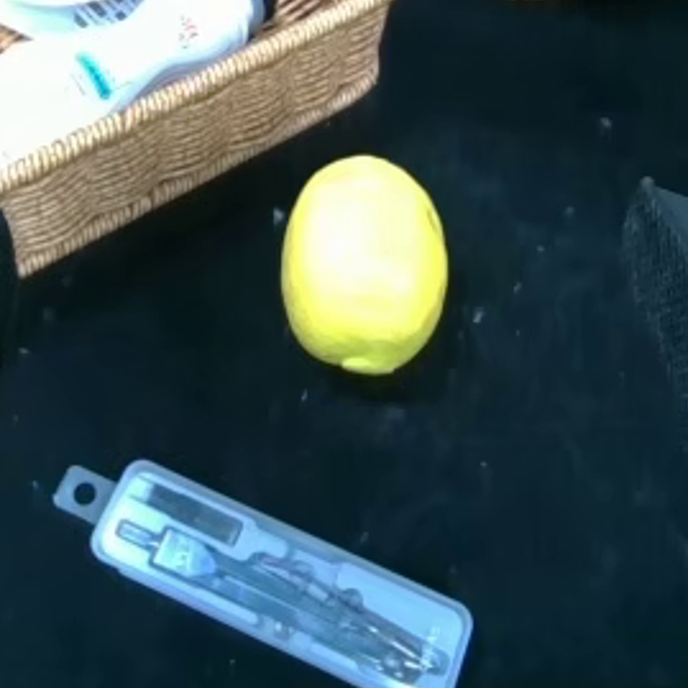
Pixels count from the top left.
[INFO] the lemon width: 58 millimeters
